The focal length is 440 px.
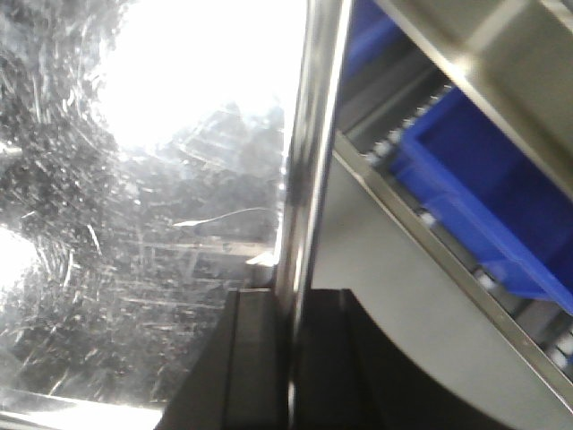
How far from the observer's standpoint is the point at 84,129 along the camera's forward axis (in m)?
0.136

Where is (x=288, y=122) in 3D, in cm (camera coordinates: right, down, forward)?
(0.1, -2.1, 11.8)

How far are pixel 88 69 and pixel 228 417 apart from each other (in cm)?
8.9

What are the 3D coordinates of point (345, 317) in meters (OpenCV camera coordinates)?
(0.011, 0.023, 0.087)

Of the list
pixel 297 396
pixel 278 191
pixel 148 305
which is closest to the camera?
pixel 297 396

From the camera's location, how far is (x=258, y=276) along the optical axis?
127 mm

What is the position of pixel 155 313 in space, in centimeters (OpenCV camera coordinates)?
(-4.3, 3.7, 14.8)

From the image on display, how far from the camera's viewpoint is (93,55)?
0.110 metres

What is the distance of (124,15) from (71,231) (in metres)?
0.073

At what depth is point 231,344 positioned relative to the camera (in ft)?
0.268

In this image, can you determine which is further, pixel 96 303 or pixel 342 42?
pixel 96 303

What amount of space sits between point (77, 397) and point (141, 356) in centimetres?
2.4

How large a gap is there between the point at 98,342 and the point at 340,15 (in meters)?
0.129

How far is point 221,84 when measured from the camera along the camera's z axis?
110mm

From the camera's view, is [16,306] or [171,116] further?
[16,306]

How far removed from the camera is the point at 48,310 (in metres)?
0.152

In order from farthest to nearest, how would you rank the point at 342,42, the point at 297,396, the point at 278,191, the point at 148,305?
the point at 148,305 > the point at 278,191 > the point at 342,42 > the point at 297,396

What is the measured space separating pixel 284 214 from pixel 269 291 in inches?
0.97

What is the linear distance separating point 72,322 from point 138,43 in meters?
0.097

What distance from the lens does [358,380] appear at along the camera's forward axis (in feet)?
0.242

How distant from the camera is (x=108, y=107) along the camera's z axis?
0.410 ft

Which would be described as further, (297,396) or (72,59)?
(72,59)

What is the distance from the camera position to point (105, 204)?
143 mm
